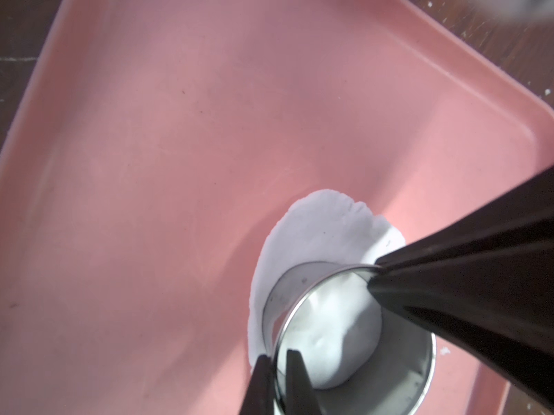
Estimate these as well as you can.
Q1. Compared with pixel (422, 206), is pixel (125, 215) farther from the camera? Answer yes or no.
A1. no

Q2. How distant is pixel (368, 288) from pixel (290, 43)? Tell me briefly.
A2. My estimate is 11.8 centimeters.

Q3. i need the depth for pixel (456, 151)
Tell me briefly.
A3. It's about 14.8 centimeters away.

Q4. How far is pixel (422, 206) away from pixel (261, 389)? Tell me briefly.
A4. Roughly 13.1 centimeters in a straight line.

